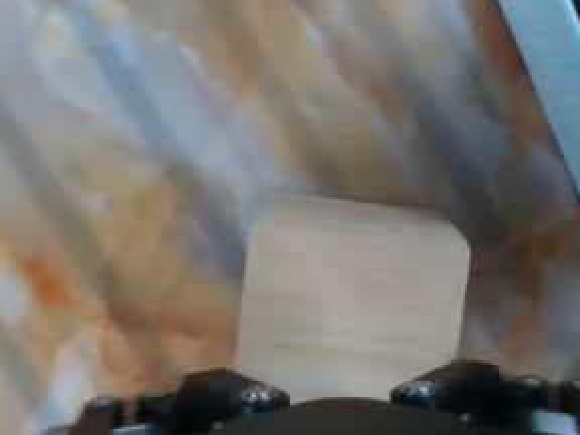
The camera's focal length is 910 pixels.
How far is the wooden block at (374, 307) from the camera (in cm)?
24.3
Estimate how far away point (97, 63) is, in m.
0.293
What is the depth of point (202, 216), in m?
0.299
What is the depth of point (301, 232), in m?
0.240
